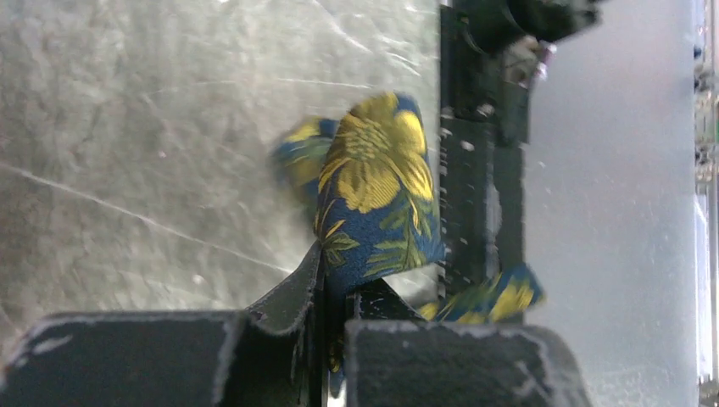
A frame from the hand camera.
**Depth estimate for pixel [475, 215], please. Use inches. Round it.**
15

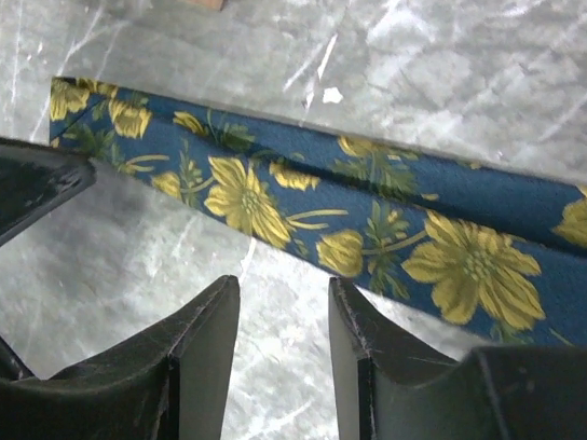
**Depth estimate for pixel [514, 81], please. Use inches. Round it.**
6

